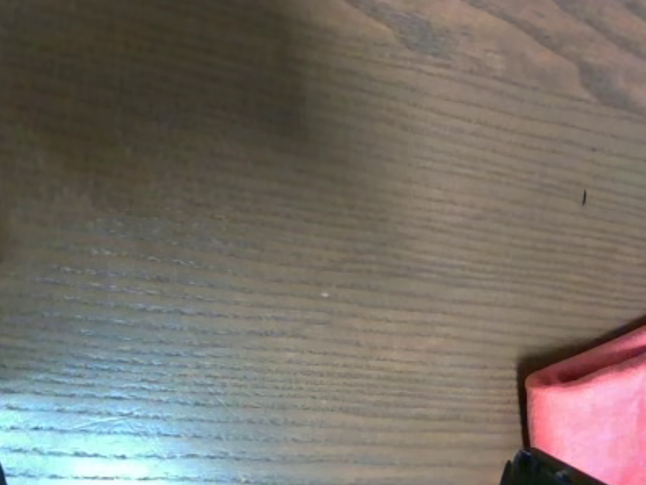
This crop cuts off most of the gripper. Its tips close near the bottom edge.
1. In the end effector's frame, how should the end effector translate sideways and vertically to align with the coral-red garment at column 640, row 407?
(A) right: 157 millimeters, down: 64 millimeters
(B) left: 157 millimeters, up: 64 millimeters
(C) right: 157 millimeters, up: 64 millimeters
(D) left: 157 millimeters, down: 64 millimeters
(A) right: 157 millimeters, down: 64 millimeters
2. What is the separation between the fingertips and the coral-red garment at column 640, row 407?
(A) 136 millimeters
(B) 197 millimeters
(B) 197 millimeters
